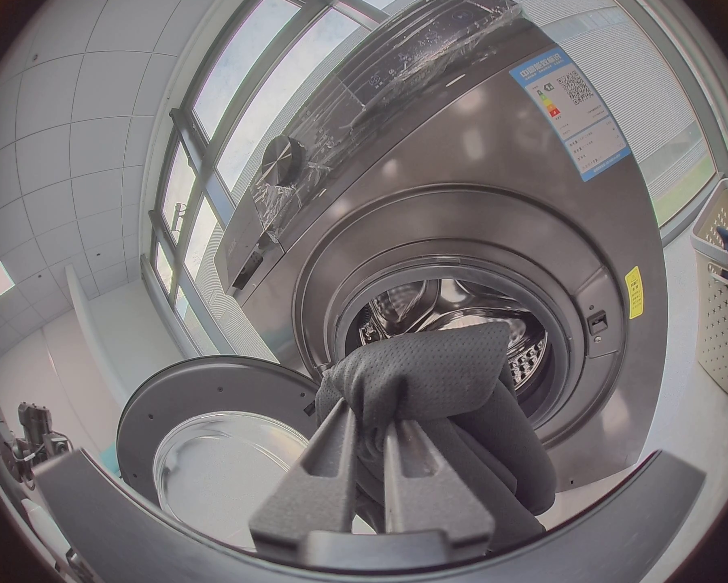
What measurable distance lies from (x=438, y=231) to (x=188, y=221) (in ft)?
8.166

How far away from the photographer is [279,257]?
0.899ft

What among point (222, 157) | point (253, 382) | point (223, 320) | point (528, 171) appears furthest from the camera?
point (223, 320)

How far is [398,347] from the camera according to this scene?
0.256 ft

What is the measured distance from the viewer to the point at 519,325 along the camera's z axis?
0.449 meters

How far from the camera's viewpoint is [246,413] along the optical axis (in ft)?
0.884

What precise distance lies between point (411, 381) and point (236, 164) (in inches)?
69.82

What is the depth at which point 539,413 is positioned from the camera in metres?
0.204

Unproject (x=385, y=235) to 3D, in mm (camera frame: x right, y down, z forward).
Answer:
(23, -58, 211)

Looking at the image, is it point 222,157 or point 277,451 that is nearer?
point 277,451

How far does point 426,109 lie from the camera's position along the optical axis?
0.447 ft

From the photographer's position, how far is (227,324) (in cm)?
213.1

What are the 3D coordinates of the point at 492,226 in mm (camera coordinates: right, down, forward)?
(114, -57, 163)

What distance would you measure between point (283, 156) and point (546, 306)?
0.312 meters

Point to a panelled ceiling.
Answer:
(56, 81)

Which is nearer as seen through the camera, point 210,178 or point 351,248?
point 351,248

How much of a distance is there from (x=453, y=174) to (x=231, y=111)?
1.779m

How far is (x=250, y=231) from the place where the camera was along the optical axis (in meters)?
0.275
